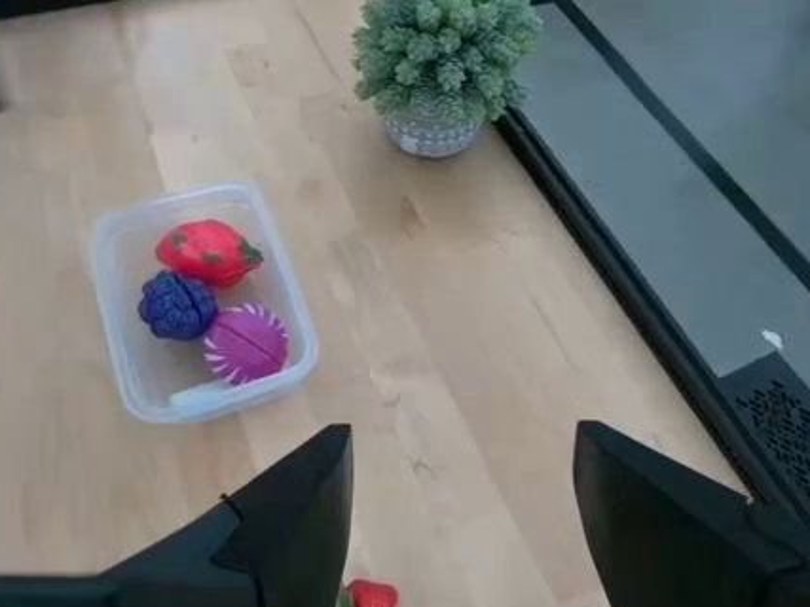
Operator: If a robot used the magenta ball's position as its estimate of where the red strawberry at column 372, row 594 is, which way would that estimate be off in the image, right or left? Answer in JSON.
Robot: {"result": "left"}
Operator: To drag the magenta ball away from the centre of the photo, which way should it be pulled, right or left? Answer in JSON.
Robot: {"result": "left"}
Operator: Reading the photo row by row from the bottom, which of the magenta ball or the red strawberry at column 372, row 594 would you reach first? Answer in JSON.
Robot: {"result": "the red strawberry"}
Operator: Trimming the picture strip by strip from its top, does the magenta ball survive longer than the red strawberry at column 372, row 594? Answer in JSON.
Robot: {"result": "no"}
